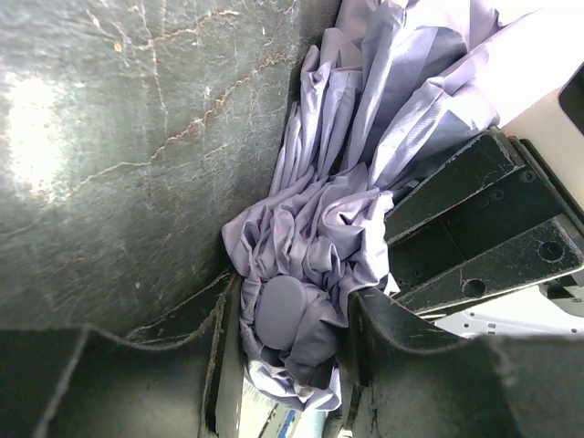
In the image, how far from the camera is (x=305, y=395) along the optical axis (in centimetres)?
12.5

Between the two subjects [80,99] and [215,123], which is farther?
[215,123]

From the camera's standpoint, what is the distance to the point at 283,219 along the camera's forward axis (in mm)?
128

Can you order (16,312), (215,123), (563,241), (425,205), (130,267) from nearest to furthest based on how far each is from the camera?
(16,312) → (130,267) → (215,123) → (563,241) → (425,205)

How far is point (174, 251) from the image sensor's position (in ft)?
0.334

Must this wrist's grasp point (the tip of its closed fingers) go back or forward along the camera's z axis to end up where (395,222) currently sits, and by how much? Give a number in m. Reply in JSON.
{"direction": "forward", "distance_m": 0.019}

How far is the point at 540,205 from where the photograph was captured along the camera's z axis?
0.494ft

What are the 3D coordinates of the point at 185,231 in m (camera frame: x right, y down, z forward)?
(-0.033, 0.003, 0.105)

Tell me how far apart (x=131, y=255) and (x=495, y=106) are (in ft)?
0.489

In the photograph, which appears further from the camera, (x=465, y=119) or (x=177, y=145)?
(x=465, y=119)

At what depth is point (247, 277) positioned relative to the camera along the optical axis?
0.122 metres

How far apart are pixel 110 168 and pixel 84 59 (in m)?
0.021

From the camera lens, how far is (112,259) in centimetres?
7.9

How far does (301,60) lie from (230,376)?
0.136 meters

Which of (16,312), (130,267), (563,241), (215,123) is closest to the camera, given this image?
(16,312)

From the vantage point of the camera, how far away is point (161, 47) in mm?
79

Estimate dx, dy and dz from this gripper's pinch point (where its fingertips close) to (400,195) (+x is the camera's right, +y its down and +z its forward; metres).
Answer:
(0.051, -0.031, 0.023)

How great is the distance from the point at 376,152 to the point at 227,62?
2.87 inches

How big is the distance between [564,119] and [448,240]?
0.073 metres

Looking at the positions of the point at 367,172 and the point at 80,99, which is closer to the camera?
the point at 80,99

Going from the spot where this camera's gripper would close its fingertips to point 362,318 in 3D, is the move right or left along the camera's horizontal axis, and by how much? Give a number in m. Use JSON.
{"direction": "right", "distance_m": 0.018}

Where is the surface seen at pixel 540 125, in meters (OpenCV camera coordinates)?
(0.105, -0.041, 0.153)

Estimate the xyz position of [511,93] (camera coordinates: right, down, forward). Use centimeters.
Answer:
(9.0, -5.3, 14.9)

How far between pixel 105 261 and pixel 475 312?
48.0 cm

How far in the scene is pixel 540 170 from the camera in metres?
0.150

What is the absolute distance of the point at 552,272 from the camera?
0.140 meters

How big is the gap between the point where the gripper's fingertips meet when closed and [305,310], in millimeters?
36
